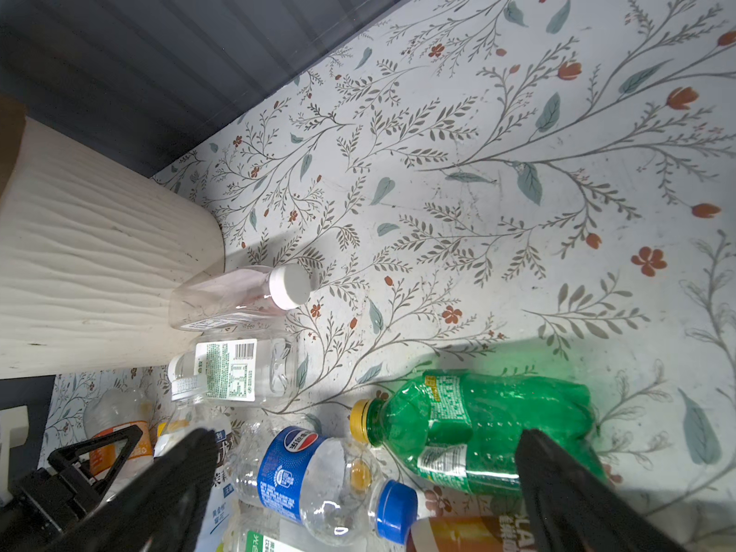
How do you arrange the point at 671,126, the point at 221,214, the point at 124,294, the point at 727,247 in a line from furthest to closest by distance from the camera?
the point at 221,214
the point at 124,294
the point at 671,126
the point at 727,247

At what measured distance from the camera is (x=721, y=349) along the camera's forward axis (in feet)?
0.559

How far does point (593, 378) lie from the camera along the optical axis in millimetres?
196

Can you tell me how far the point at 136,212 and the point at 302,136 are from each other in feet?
0.649

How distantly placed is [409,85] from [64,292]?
0.365 m

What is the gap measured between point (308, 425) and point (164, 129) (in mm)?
498

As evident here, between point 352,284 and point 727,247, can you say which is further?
point 352,284

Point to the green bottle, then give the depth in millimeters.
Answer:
[491, 421], 184 millimeters

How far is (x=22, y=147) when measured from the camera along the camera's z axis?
0.825 ft

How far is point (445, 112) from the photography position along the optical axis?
28.9 centimetres

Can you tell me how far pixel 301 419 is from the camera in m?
0.299

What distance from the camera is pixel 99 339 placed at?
0.302 meters

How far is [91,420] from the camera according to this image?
19.21 inches

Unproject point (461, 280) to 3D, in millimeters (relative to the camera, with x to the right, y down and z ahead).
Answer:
(76, 3, 250)

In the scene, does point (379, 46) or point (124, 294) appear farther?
point (379, 46)

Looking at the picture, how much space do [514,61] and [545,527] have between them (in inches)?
12.09

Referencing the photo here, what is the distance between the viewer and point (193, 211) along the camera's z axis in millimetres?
403

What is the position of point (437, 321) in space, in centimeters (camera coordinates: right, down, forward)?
(5.7, 3.4, 25.4)
